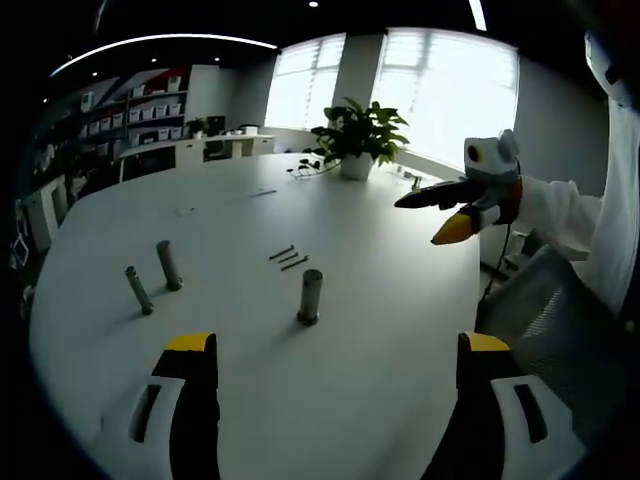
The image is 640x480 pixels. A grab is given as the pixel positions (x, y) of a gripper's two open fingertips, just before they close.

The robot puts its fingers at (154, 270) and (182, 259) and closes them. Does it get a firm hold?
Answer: Yes

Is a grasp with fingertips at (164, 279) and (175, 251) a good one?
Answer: Yes

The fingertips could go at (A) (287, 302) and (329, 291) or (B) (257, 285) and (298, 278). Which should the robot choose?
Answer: A

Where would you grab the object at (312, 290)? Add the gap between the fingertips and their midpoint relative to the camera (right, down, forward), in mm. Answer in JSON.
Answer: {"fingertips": [[290, 294], [328, 300]], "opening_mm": 40, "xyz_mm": [-26, 56, 216]}

